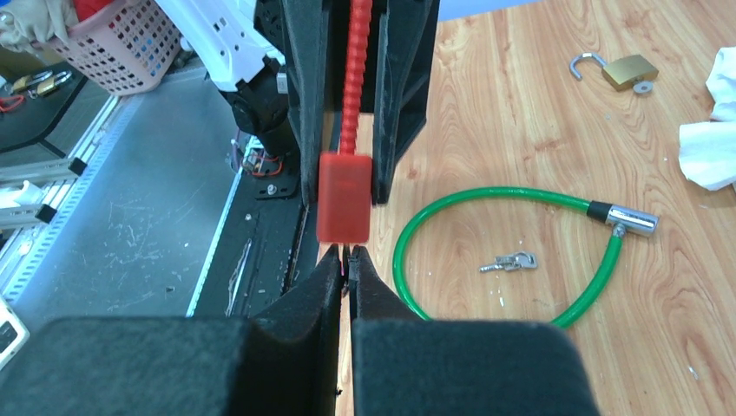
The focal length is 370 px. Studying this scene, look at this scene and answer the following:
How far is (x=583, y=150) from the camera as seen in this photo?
17.28 inches

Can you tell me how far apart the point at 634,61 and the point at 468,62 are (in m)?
0.219

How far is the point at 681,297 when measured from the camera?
32.8cm

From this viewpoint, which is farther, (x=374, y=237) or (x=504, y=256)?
(x=374, y=237)

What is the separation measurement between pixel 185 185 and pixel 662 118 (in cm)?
67.3

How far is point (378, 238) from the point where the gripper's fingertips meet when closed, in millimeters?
307

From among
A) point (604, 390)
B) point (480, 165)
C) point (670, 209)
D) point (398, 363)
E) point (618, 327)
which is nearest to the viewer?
point (398, 363)

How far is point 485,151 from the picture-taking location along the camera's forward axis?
480 mm

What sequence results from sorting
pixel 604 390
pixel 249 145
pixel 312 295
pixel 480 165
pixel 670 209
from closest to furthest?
1. pixel 312 295
2. pixel 604 390
3. pixel 670 209
4. pixel 480 165
5. pixel 249 145

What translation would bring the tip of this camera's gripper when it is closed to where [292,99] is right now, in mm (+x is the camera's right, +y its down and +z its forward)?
(-30, -74, 40)

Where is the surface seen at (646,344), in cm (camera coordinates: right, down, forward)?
(24.1, 11.9, 31.7)

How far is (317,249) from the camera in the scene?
1.569 feet

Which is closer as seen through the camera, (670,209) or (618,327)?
(618,327)

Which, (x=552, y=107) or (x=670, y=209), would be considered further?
(x=552, y=107)

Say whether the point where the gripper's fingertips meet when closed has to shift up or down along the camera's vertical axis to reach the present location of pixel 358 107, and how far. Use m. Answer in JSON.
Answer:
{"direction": "up", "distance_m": 0.053}

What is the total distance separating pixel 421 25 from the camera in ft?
0.466

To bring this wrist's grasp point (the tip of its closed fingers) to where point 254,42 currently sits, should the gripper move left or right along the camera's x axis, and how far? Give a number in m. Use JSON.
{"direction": "left", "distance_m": 0.126}

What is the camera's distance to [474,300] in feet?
1.247

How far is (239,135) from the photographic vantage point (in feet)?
2.116

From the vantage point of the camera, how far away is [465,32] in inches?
24.89

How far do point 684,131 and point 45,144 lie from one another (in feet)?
3.927

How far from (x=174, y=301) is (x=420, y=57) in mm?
462

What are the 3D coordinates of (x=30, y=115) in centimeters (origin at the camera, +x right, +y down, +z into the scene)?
(-90.1, -24.3, 99.9)

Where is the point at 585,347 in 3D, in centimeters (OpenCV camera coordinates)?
(19.6, 12.6, 32.9)

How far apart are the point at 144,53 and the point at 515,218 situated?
811 millimetres

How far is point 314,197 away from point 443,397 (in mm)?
111

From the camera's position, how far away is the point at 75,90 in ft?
3.299
